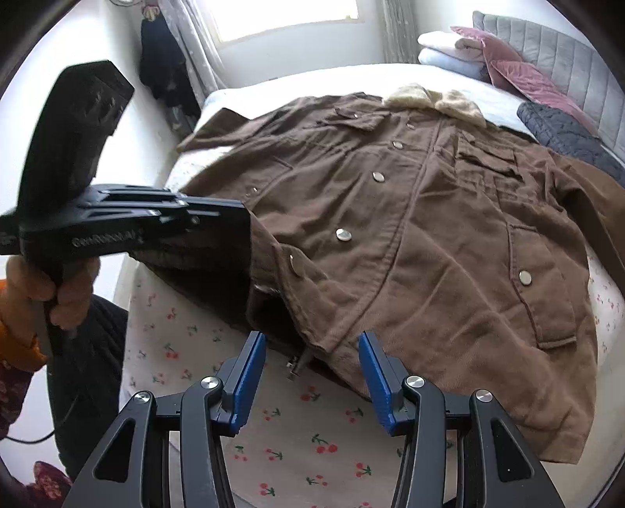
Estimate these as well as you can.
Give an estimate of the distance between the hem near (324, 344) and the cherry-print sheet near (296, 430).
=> The distance from the hem near (324, 344) to the cherry-print sheet near (296, 430) is 6.4 cm.
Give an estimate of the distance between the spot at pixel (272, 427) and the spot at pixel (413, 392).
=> The distance from the spot at pixel (272, 427) to the spot at pixel (413, 392) is 11.5 cm.
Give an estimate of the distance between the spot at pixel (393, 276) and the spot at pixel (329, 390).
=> The distance from the spot at pixel (393, 276) to the spot at pixel (329, 390) is 10.9 cm.
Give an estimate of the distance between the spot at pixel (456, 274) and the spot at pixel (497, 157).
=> The distance from the spot at pixel (456, 274) to the spot at pixel (497, 157) is 31.9 cm.
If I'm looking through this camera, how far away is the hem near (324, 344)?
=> The distance between the lens and the hem near (324, 344) is 15.9 cm.
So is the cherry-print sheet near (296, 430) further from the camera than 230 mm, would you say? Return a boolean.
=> false
